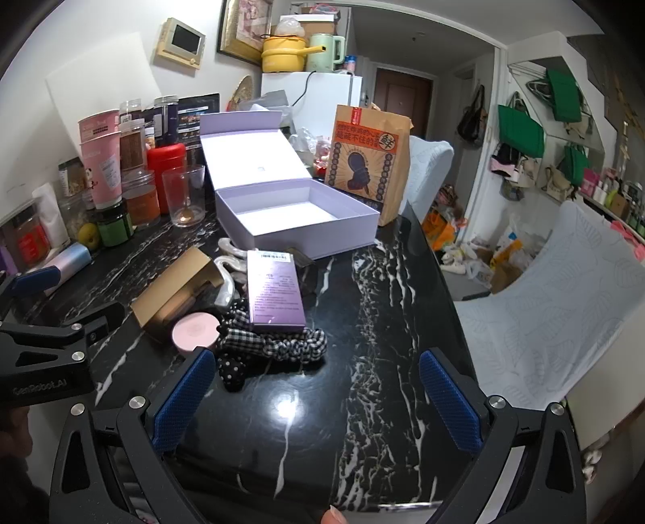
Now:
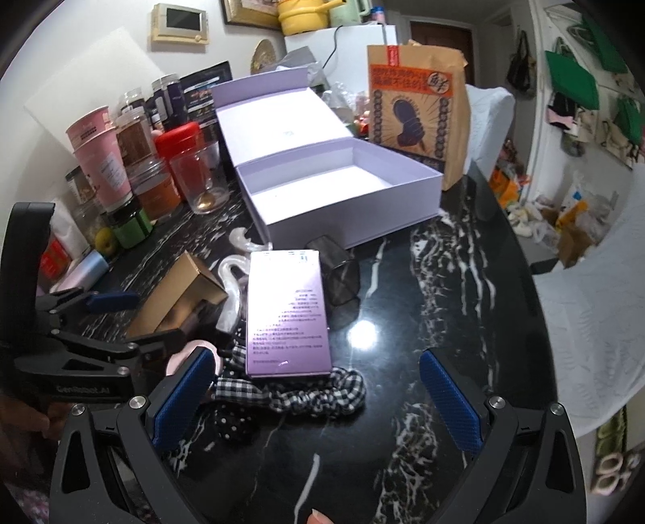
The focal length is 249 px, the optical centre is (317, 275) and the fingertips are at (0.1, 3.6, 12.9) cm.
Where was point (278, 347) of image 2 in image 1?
[271, 307]
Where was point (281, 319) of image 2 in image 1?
[271, 291]
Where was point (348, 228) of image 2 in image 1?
[305, 247]
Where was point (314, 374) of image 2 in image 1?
[294, 325]
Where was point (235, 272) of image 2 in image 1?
[226, 268]
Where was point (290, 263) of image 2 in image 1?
[274, 259]
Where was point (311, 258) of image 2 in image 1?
[288, 258]
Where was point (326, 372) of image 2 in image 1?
[302, 324]
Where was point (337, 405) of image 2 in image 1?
[310, 348]
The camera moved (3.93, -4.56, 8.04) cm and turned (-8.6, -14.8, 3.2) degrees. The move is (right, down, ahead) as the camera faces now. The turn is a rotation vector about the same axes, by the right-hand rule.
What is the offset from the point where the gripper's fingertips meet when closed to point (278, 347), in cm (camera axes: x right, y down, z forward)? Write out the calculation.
Match in image 1: (271, 307)
Lens distortion: small
With the camera's turn undone = (271, 307) rotated by (8.6, 14.8, -3.2) degrees = (337, 270)
Shift in y = 270 - 347 = -77 px
Pixels from centre = 270 - 275 = -5 px
Depth = (focal length × move down - pixels from centre × move ahead) / shift = (249 × (-4.56) - (-5) × 8.04) / (-77) = (-1135.44 - (-40.2)) / (-77) = -1095.24 / (-77) = 14.2 cm
Right of the camera ≈ -2.3 cm
Down from the camera ≈ 4.3 cm
Offset = (right, down, depth) - fingertips = (-2.3, 4.3, 14.2) - (0.1, 3.6, 12.9) = (-2.4, 0.7, 1.3) cm
Between the fingers? maybe
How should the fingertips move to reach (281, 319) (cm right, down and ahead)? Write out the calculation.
Match in image 1: (271, 291)
Lens distortion: small
With the camera's turn undone = (271, 291) rotated by (8.6, 14.8, -3.2) degrees = (336, 254)
Shift in y = 254 - 319 = -65 px
Pixels from centre = 254 - 275 = -21 px
Depth = (focal length × move down - pixels from centre × move ahead) / shift = (249 × (-4.56) - (-21) × 8.04) / (-65) = (-1135.44 - (-168.84)) / (-65) = -966.6 / (-65) = 14.9 cm
Right of the camera = (x - centre x) × depth / focal length = (281 - 317) × 14.9 / 249 = -2.2 cm
Down from the camera = (y - centre y) × depth / focal length = (319 - 275) × 14.9 / 249 = 2.6 cm
Offset = (right, down, depth) - fingertips = (-2.2, 2.6, 14.9) - (0.1, 3.6, 12.9) = (-2.3, -1.0, 2.0) cm
Between the fingers? no
